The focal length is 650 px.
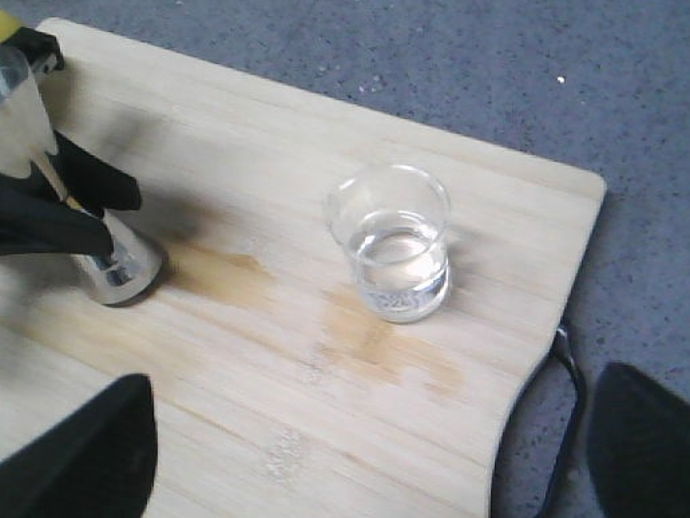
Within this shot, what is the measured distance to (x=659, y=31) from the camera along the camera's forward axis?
0.392 metres

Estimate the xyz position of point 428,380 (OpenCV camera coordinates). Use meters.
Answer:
(0.036, 0.053, 0.283)

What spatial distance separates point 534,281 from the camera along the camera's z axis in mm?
299

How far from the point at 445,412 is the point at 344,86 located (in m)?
0.220

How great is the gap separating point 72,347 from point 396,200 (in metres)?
0.168

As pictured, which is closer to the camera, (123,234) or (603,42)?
(123,234)

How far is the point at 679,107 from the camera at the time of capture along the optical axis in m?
0.361

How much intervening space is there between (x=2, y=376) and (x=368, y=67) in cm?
26.4

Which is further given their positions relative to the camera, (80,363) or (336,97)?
(336,97)

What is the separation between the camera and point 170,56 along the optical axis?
0.414m

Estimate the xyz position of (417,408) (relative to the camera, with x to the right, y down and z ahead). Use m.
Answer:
(0.031, 0.063, 0.278)

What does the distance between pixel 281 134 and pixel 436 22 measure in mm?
140

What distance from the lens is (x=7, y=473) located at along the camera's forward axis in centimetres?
8.4

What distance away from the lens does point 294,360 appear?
29.8 cm

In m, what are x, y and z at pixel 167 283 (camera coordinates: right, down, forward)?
(-0.087, 0.012, 0.330)

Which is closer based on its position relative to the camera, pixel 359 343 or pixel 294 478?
pixel 294 478

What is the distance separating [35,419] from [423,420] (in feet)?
0.562

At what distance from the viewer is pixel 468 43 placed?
0.410 meters

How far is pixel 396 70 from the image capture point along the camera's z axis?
1.336 feet

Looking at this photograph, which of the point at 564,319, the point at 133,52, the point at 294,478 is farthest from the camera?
the point at 133,52

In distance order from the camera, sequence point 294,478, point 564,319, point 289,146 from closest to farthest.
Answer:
point 294,478, point 564,319, point 289,146

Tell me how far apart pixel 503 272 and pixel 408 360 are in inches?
2.44

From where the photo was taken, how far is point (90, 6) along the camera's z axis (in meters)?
0.480
